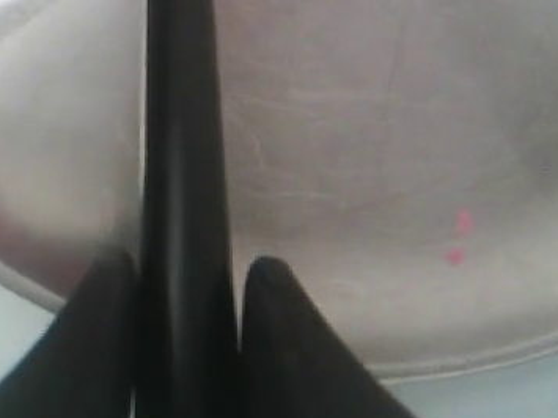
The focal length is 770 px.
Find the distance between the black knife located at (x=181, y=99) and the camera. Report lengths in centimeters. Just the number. 12.1
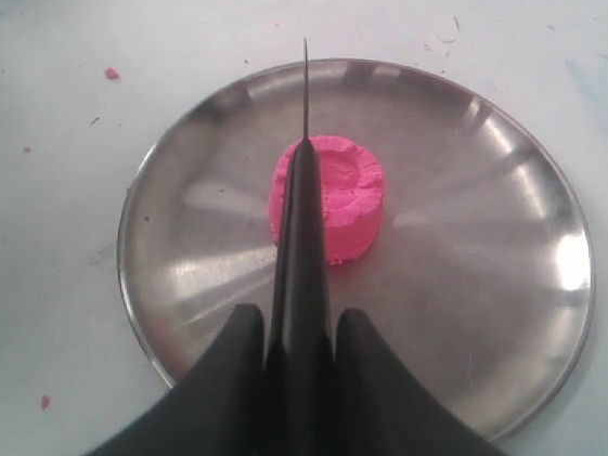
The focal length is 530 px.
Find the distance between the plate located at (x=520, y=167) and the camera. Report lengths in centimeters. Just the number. 32.5
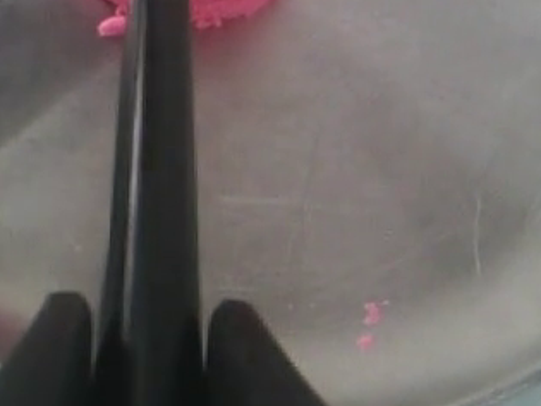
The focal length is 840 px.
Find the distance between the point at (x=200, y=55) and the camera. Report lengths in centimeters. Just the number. 22.0
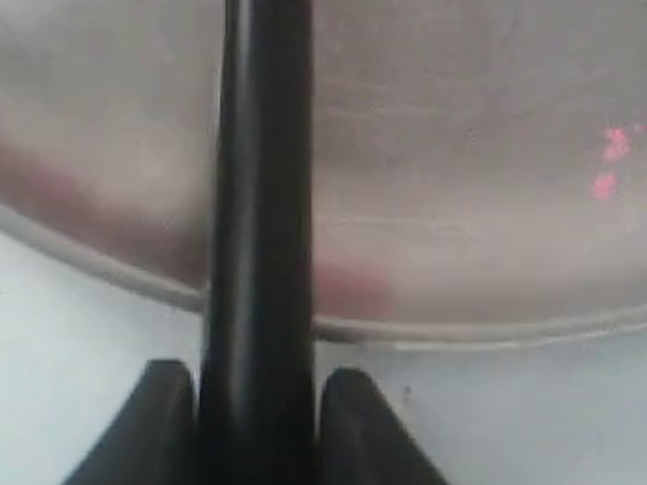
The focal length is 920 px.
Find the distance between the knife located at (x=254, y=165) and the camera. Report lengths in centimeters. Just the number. 12.2
